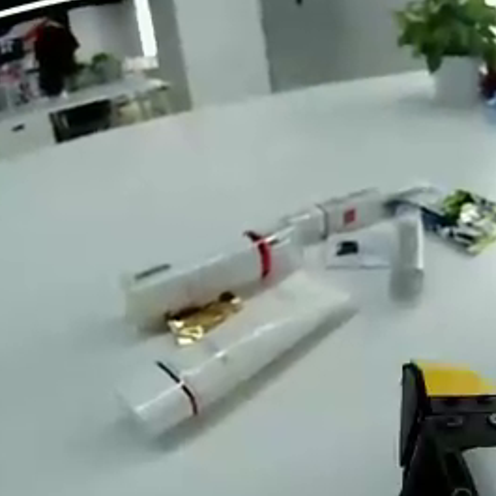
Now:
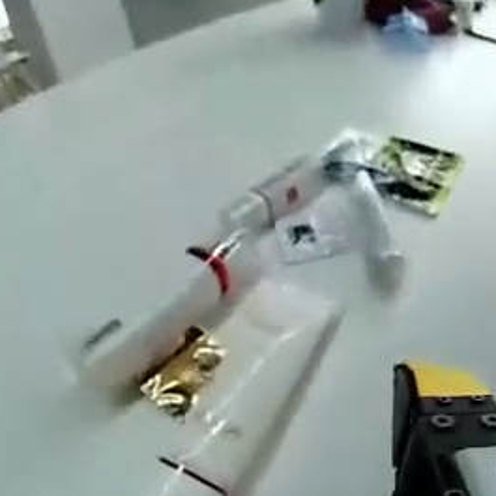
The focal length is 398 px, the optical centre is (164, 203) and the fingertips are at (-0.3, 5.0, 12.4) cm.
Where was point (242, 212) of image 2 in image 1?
[301, 219]
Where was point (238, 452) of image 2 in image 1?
[221, 375]
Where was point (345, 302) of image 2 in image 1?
[363, 299]
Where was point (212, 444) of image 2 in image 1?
[204, 361]
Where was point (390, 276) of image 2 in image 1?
[409, 286]
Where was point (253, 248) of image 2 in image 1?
[301, 249]
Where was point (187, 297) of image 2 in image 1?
[230, 264]
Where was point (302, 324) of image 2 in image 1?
[317, 305]
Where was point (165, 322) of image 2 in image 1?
[206, 277]
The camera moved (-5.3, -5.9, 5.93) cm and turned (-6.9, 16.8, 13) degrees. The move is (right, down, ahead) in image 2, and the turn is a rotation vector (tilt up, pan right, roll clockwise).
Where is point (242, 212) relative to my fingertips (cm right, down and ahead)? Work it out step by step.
Same point in image 1: (301, 219)
Lens distortion: too large to triangulate
Depth by eye ≈ 35.4 cm
Right of the camera = (x - centre x) · depth / focal length = (242 - 164) · 35.4 / 398 = 6.9 cm
Down from the camera = (y - centre y) · depth / focal length = (212 - 203) · 35.4 / 398 = 0.8 cm
Offset = (right, down, depth) - fingertips = (6.9, 0.8, 35.4) - (-0.3, 5.0, 12.4) = (7.2, -4.2, 23.0) cm
If I closed now, would that point be between the fingertips? no
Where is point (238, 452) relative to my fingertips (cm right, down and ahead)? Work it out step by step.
Same point in image 1: (221, 375)
Lens distortion: too large to triangulate
Depth by eye ≈ 18.3 cm
Right of the camera ≈ 4.0 cm
Down from the camera ≈ 13.5 cm
Offset = (right, down, depth) - fingertips = (4.0, 13.5, 18.3) - (-0.3, 5.0, 12.4) = (4.3, 8.5, 5.9) cm
If I closed now, would that point be between the fingertips? no
